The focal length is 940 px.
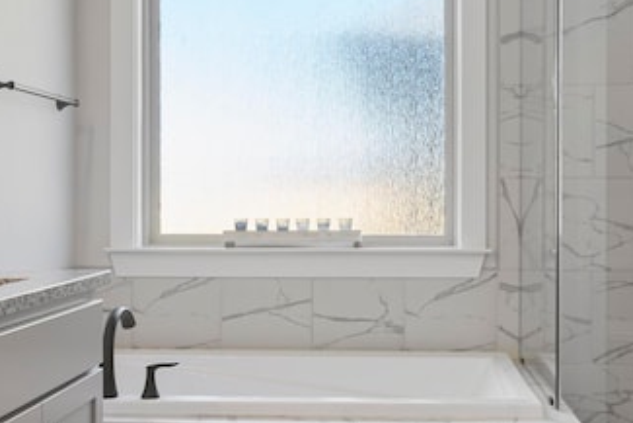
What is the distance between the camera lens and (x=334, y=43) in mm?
3584

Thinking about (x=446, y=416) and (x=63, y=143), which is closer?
(x=446, y=416)

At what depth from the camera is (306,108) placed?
3.57m

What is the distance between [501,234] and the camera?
134 inches

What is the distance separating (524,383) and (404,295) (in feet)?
2.26

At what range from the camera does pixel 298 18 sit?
3.60 m

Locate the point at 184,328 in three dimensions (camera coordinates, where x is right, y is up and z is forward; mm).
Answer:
(-490, -433, 3463)

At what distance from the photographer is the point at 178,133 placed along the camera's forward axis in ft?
11.9

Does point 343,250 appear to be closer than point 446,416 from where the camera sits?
No

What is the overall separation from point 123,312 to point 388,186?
1428 mm

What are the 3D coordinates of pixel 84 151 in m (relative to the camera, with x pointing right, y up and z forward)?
(-0.87, 0.22, 3.55)

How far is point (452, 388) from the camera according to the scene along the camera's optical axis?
10.5 ft

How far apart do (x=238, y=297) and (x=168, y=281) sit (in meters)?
0.27

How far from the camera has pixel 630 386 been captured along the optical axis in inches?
115

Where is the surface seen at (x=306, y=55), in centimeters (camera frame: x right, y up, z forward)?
(-4, 59, 359)

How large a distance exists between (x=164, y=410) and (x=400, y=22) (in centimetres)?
180

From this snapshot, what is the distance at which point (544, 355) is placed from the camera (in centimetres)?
309

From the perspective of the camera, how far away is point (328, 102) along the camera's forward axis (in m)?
3.56

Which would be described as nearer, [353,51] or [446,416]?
[446,416]

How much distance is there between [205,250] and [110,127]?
587 millimetres

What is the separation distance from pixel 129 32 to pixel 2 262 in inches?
41.7
